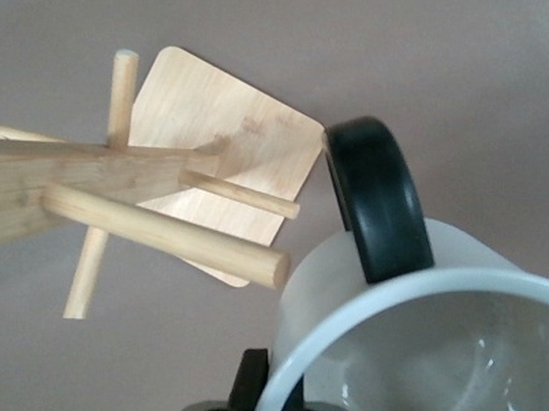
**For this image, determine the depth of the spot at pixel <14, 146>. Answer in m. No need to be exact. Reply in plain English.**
I'd say 0.16 metres.

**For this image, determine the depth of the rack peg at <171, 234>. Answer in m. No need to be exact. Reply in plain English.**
I'd say 0.15 metres.

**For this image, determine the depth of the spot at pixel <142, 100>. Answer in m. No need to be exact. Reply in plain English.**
I'd say 0.46 metres.

